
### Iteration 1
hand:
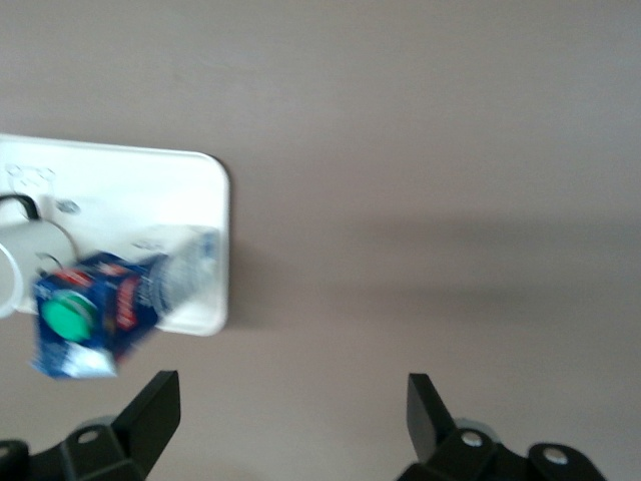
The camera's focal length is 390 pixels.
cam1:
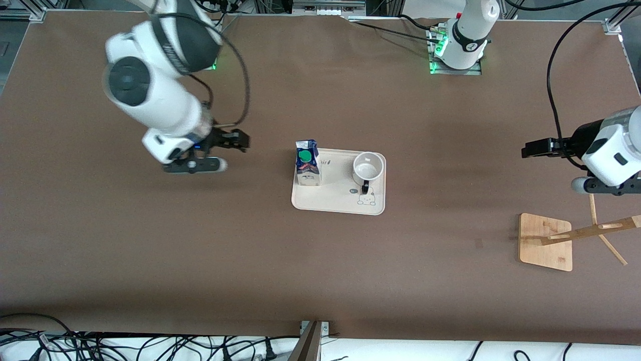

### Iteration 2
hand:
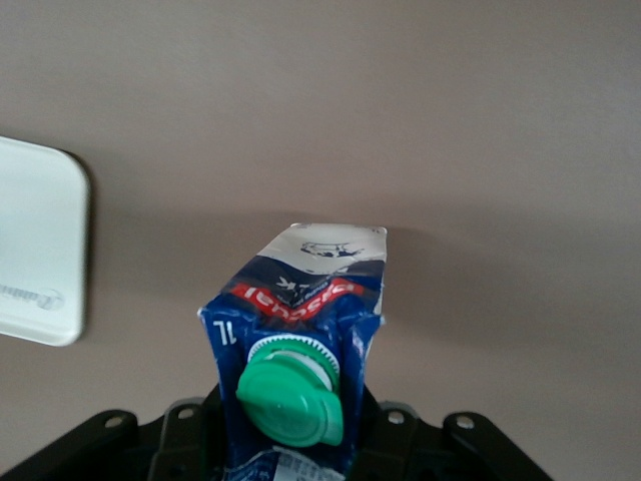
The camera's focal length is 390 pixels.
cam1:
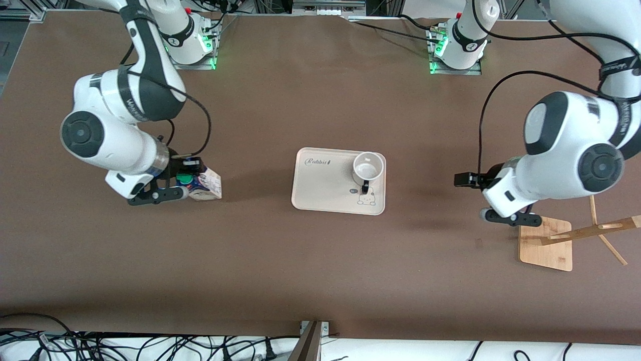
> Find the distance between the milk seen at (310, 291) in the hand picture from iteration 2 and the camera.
Roughly 138 mm.

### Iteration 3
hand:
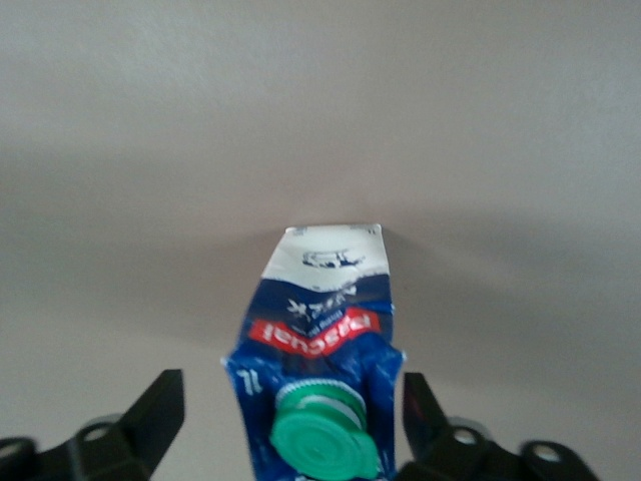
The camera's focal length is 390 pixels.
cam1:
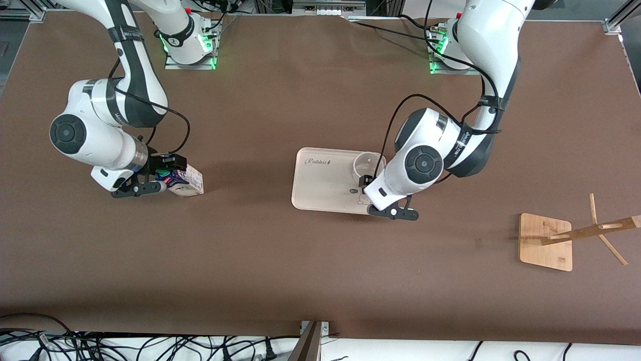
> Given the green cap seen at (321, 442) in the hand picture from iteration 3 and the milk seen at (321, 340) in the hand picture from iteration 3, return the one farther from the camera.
It's the milk.
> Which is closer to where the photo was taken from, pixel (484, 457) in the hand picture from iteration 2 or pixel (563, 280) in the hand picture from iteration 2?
pixel (484, 457) in the hand picture from iteration 2
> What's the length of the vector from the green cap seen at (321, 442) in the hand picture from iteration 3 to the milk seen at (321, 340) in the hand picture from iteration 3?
About 36 mm apart.
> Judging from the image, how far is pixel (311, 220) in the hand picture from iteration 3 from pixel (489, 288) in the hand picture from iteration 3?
Best guess: 153 mm.
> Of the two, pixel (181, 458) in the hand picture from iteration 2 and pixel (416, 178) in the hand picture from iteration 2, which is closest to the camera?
Pixel (181, 458) in the hand picture from iteration 2 is nearer the lens.
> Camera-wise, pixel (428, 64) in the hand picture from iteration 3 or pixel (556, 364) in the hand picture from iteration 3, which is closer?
Pixel (428, 64) in the hand picture from iteration 3 is nearer.
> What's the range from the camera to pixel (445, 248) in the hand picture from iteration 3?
The depth is 305 mm.
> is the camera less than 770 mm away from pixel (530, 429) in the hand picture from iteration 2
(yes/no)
yes
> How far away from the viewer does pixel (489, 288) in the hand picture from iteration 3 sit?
Depth: 311 mm.
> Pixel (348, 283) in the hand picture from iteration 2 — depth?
Estimated at 135 mm.
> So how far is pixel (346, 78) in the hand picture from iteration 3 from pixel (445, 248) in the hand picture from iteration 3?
150 mm
